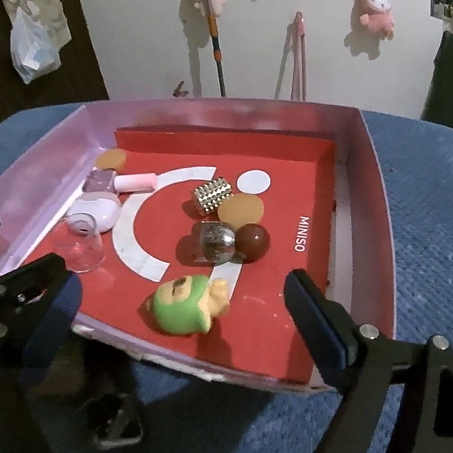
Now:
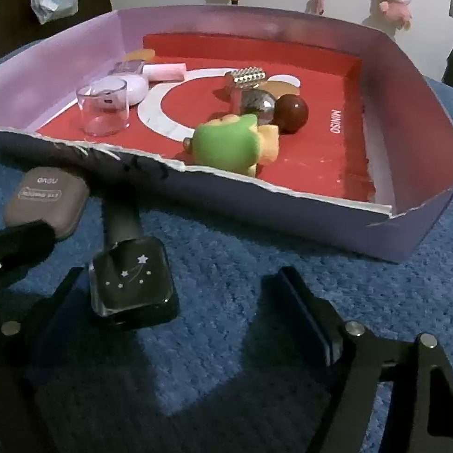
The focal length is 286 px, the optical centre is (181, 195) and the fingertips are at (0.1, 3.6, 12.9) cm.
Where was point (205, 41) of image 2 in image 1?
[175, 135]
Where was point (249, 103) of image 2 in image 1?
[210, 239]
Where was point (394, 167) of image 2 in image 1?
[356, 278]
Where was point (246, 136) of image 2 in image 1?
[194, 316]
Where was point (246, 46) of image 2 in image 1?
[216, 139]
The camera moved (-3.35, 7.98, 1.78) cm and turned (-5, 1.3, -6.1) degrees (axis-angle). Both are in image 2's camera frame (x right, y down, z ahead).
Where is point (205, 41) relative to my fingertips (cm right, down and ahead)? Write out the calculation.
Match in image 1: (175, 135)
Lens distortion: too large to triangulate
Estimated depth ≈ 28.5 cm
Right of the camera ≈ 2.7 cm
Down from the camera ≈ -17.2 cm
Offset = (right, down, depth) − fingertips = (2.7, -17.2, 28.5) − (0.1, 3.6, 12.9) = (2.6, -20.8, 15.6) cm
If I closed now, would that point be between the fingertips? no
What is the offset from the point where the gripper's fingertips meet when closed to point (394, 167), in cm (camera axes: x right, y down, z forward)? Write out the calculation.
Match in image 1: (356, 278)
Lens distortion: too large to triangulate
Estimated depth ≈ 14.9 cm
Right of the camera ≈ 14.0 cm
Down from the camera ≈ -1.8 cm
Offset = (right, down, depth) − fingertips = (14.0, -1.8, 14.9) − (0.1, 3.6, 12.9) = (13.9, -5.4, 2.0) cm
If I closed now, would that point be between the fingertips? no
